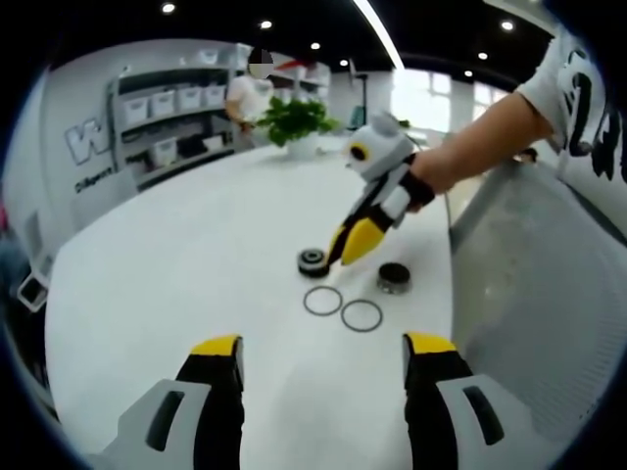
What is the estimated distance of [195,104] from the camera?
1562mm

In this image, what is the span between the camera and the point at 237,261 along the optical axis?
28.9cm

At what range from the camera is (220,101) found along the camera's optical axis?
1804 millimetres

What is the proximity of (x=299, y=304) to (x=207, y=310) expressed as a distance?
11.2cm

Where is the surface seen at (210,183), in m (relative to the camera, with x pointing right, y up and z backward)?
(-0.399, 0.206, -0.665)

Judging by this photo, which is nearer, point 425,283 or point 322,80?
point 425,283

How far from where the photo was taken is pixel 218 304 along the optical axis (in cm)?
22.1

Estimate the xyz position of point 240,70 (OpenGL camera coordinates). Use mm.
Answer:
(-992, 2131, -1818)

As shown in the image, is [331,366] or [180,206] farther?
[180,206]

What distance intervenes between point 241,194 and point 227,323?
41.8cm

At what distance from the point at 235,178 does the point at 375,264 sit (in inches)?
23.98

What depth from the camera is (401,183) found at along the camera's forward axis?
0.207 metres

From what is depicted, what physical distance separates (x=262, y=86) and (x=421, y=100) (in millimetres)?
3921

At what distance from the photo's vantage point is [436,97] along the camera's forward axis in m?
3.286

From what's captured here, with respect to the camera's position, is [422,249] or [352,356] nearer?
[352,356]

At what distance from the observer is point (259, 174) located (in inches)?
27.63

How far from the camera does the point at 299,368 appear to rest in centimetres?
16.0

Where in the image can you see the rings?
(322,301)
